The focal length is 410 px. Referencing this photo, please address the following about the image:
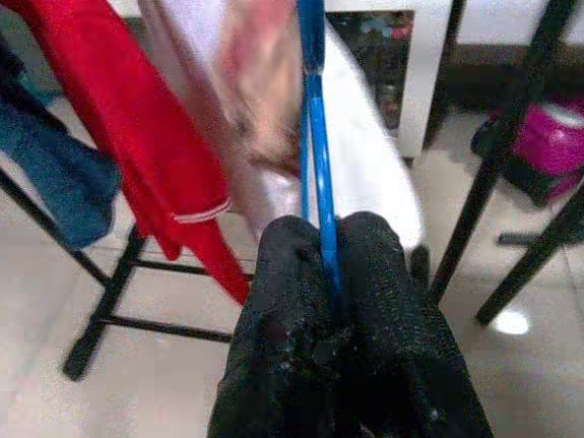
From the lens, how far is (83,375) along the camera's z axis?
0.77 metres

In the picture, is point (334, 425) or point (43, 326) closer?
point (334, 425)

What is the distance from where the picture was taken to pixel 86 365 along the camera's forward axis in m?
0.78

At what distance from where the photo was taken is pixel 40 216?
66.7 centimetres

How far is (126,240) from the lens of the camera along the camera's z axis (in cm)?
93.3

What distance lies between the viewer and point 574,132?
0.89m

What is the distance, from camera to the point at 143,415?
2.386 feet

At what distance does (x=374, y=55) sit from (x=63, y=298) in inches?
32.71

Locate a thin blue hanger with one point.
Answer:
(313,121)

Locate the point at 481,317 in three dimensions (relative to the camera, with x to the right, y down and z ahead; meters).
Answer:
(0.368, 0.190, 0.790)

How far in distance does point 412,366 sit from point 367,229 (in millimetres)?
33

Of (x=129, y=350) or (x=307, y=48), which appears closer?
(x=307, y=48)

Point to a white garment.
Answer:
(367, 155)

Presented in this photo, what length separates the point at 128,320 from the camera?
80.6 cm

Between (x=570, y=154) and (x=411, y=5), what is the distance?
1.693ft

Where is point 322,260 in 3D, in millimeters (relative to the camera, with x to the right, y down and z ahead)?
(6, 8, 78)

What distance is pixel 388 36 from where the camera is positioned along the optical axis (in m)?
0.84

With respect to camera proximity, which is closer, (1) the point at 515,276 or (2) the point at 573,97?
(1) the point at 515,276

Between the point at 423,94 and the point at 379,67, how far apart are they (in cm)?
11.8
